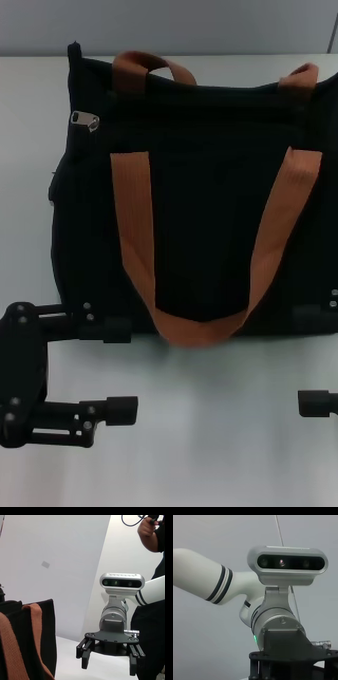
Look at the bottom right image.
Behind the point at (176,560), at a greater camera distance, sits the point at (191,536), by 0.330 m.
By my estimate, the point at (207,608) is 0.857 m from the camera.
By my estimate, the point at (319,581) is 0.847 m from the camera.
By my estimate, the point at (277,532) is 0.835 m from the camera.
The point at (225,522) lies at roughly 0.833 m from the camera.
The depth of the point at (176,623) is 0.861 m.
